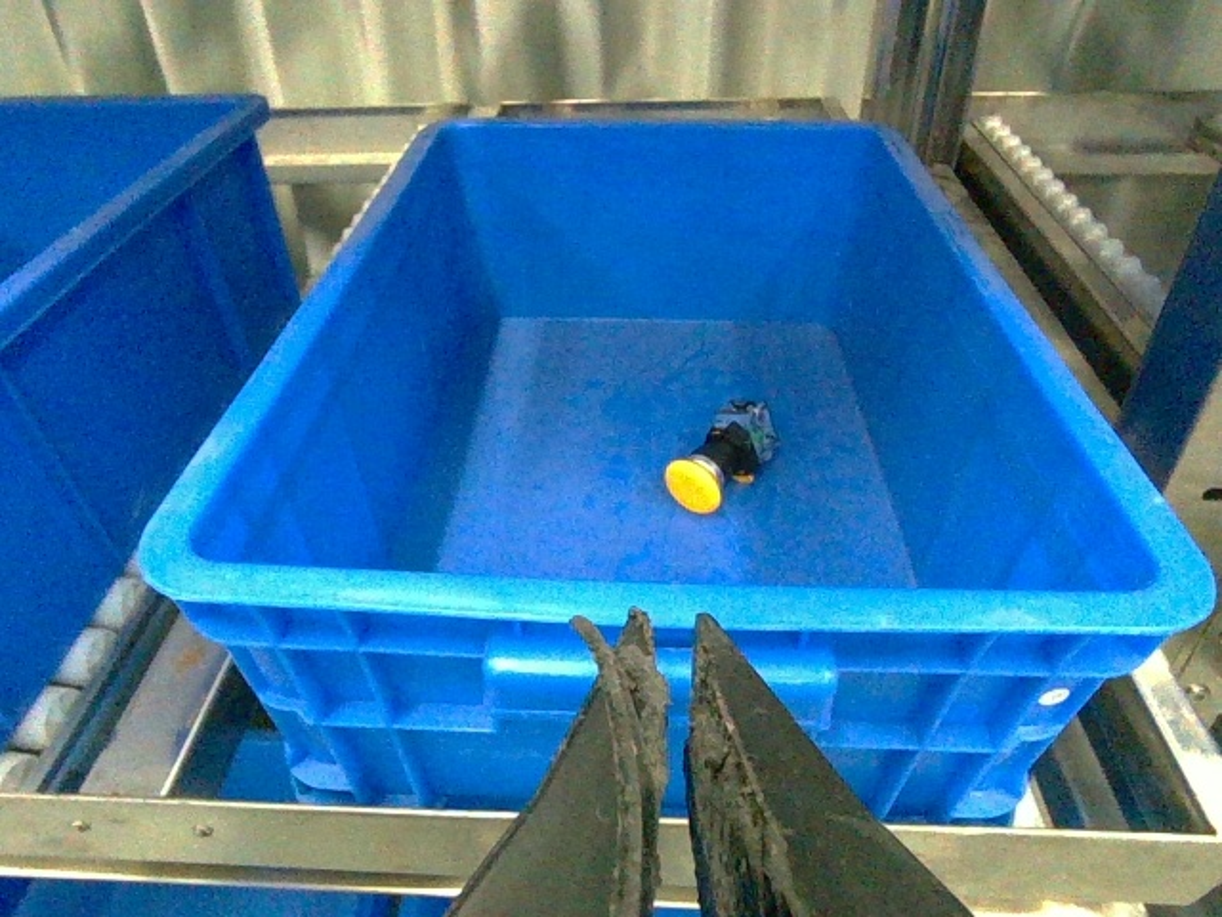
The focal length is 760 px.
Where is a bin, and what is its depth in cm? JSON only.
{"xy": [346, 598], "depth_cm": 22.1}
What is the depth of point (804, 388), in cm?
58.5
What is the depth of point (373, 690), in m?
0.258
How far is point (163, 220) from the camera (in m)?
0.467
